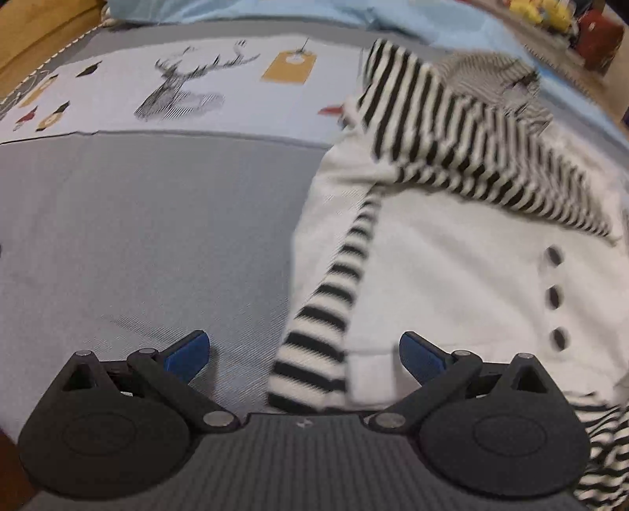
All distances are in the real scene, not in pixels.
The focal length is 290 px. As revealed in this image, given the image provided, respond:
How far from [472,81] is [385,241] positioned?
16.06 inches

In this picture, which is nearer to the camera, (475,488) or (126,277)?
(475,488)

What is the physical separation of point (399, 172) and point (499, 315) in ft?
0.453

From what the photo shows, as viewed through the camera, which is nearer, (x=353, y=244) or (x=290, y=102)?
(x=353, y=244)

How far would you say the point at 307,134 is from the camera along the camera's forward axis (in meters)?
0.287

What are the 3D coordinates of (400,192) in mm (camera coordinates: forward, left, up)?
(226, -75, 58)

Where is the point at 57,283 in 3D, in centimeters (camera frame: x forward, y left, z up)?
(19.0, 22.3, -1.7)

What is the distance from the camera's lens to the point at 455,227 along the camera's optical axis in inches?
8.50

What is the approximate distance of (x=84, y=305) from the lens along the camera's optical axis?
0.606 ft

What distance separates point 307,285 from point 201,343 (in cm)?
7.2

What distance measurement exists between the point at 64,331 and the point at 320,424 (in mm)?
229

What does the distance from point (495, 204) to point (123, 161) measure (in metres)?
0.386

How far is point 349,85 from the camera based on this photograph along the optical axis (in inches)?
13.74

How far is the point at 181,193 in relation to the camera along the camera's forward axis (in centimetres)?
24.1

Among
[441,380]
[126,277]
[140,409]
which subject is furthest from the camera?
[126,277]

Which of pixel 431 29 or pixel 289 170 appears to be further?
pixel 431 29

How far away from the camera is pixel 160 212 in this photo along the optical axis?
0.756 feet

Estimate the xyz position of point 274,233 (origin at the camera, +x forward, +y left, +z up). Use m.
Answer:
(0.226, 0.026, 0.024)

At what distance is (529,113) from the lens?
335mm

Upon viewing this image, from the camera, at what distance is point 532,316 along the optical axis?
18.6cm

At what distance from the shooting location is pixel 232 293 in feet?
0.657

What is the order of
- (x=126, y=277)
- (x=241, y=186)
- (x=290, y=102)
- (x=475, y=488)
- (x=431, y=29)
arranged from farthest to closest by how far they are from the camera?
(x=431, y=29), (x=290, y=102), (x=241, y=186), (x=126, y=277), (x=475, y=488)

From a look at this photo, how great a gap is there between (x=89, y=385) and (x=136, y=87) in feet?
1.540
